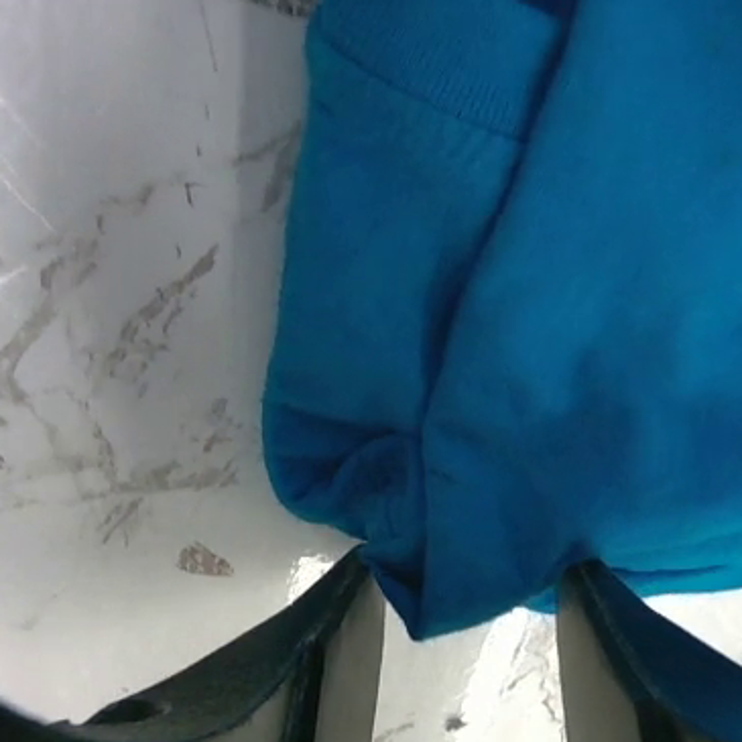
Question: Left of the end effector or right of it, where's the blue cloth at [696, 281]?
Answer: right

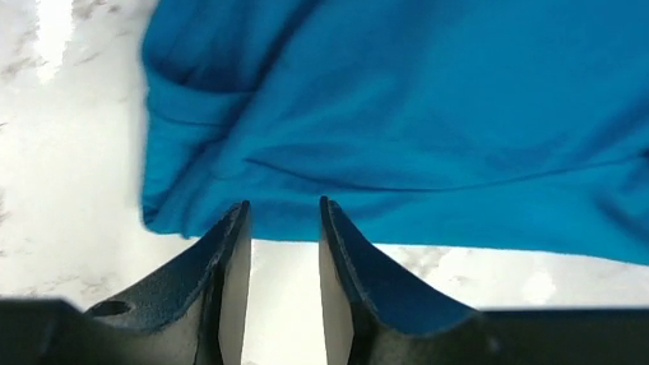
Question: Left of the end effector or right of it, where's the blue cloth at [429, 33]?
Answer: right

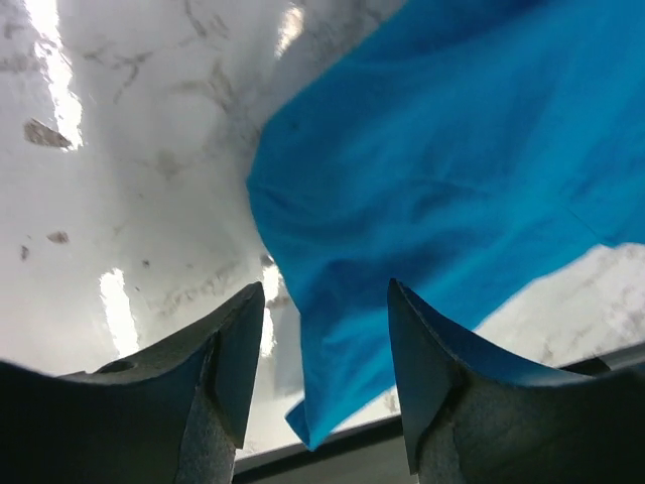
Question: Left of the end effector or right of it, where's the blue cloth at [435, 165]?
Answer: right

